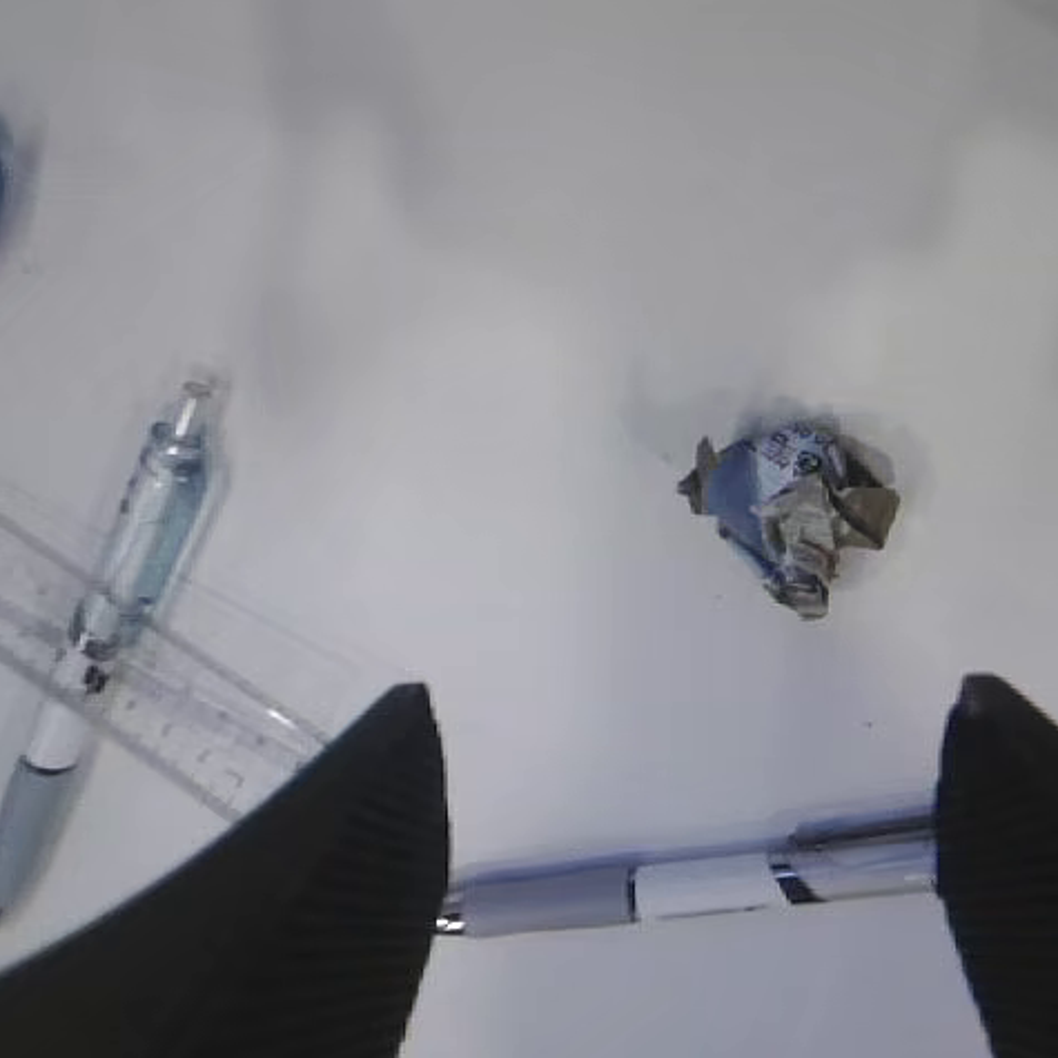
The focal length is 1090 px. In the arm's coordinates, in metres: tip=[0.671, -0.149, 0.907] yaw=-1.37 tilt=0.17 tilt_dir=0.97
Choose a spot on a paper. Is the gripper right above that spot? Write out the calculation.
Paper: pixel (791, 508)
Where the gripper would land: (737, 454)
Gap right in the image ≈ 0.012 m
Gap up in the image ≈ -0.007 m
Image right, in the arm's axes = (cos(yaw), sin(yaw)) = (cos(-1.37), sin(-1.37)) = (0.199, -0.980)
Image up, in the arm's axes = (-sin(yaw), cos(yaw)) = (0.980, 0.199)
Move = gap right × image right + gap up × image up = 0.012 × (0.199, -0.980) + (-0.007) × (0.980, 0.199) = (-0.004, -0.013) m
Goal = tip + move = (0.671, -0.149) + (-0.004, -0.013) = (0.667, -0.162) m
Length of the move = √((-0.004)² + (-0.013)²) = 0.014 m
Lined up (within 0.02 m)? 0.014 < 0.02, so yes
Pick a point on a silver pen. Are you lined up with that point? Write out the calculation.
Silver pen: pixel (671, 892)
Where the gripper would land: (737, 454)
Gap right in the image ≈ -0.012 m
Gap up in the image ≈ -0.097 m
Image right, in the arm's axes = (cos(yaw), sin(yaw)) = (cos(-1.37), sin(-1.37)) = (0.199, -0.980)
Image up, in the arm's axes = (-sin(yaw), cos(yaw)) = (0.980, 0.199)
Move = gap right × image right + gap up × image up = -0.012 × (0.199, -0.980) + (-0.097) × (0.980, 0.199) = (-0.097, -0.008) m
Goal = tip + move = (0.671, -0.149) + (-0.097, -0.008) = (0.574, -0.157) m
Length of the move = √((-0.097)² + (-0.008)²) = 0.097 m
Lined up (within 0.02 m)? 0.097 ≥ 0.02, so no
